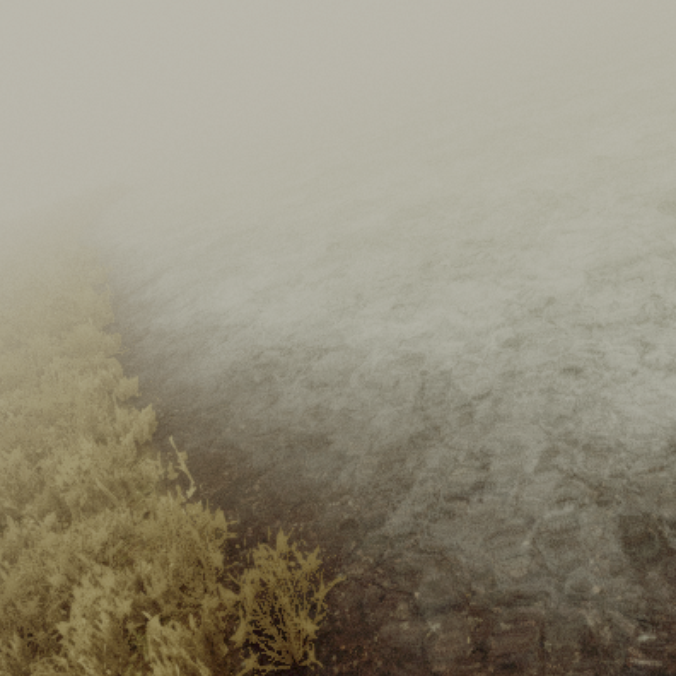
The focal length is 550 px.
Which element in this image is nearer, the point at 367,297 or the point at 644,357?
the point at 644,357

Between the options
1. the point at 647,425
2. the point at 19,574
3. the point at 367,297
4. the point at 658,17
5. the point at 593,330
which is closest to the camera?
the point at 19,574

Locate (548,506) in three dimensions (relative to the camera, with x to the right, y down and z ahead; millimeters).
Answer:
(1329, 1035, 3804)

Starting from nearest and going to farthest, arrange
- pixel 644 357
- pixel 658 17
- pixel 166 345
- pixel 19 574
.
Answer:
pixel 19 574 < pixel 644 357 < pixel 166 345 < pixel 658 17

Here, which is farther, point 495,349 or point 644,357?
point 495,349

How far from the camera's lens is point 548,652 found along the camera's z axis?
3034 millimetres

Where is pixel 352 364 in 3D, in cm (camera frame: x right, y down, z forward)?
(14, 25, 609)

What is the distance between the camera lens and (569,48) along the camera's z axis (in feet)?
92.9

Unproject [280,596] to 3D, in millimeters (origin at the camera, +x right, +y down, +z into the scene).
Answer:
(-336, 1417, 3284)

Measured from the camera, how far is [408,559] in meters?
3.73

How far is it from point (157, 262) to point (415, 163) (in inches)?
300

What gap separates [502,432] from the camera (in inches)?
177

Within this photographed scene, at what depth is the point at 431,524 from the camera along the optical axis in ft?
12.8

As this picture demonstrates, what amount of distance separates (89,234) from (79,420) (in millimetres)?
18039

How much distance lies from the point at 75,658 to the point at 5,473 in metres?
2.56

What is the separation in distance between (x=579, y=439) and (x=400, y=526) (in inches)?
57.0

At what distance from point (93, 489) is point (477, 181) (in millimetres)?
9498

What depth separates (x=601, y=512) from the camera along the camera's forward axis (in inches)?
144

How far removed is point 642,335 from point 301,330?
12.6ft

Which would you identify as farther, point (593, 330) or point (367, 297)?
point (367, 297)

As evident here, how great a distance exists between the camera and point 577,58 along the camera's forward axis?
24.5m
